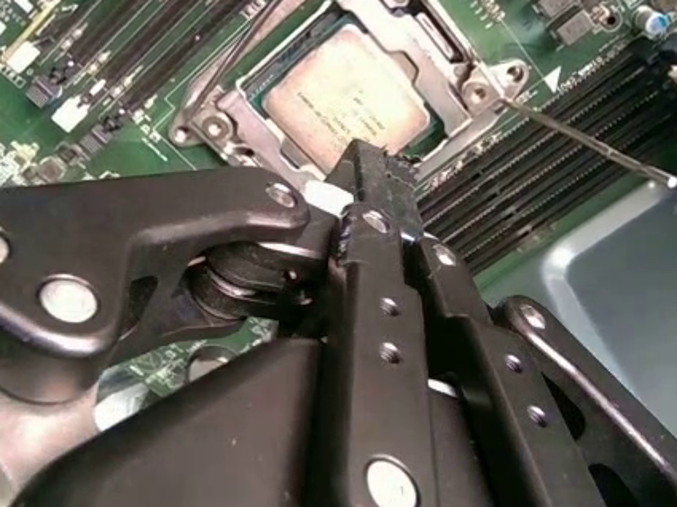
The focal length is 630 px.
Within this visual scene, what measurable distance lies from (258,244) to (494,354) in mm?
44

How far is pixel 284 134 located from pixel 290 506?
15.0 centimetres

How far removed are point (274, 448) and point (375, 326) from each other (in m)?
0.025

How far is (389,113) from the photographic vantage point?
0.197 metres

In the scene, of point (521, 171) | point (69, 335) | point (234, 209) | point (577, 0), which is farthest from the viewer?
point (521, 171)

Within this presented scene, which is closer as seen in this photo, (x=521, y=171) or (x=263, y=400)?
(x=263, y=400)

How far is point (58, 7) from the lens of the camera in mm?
180

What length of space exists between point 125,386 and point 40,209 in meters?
0.223

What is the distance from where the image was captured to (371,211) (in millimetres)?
130

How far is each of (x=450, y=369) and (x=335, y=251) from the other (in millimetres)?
30

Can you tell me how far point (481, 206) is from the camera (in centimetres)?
22.2

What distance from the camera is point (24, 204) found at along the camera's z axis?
0.267 ft

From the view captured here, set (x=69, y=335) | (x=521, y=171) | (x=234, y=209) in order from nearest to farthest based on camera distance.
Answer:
(x=69, y=335) < (x=234, y=209) < (x=521, y=171)

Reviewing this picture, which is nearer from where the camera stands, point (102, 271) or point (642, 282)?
point (102, 271)

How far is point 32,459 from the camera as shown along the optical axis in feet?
0.216

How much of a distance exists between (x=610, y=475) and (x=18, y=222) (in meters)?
0.096

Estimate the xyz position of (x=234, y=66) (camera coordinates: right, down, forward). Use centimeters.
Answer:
(-3.2, -5.9, 19.4)

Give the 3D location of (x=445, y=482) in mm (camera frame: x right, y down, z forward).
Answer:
(13, 28, 78)

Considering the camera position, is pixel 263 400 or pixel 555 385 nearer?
pixel 263 400

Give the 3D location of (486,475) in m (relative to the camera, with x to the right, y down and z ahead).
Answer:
(0.019, 0.028, 0.083)

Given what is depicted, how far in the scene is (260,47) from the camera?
19.1 cm

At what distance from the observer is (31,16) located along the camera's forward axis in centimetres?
18.6

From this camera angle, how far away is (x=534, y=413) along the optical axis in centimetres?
8.8
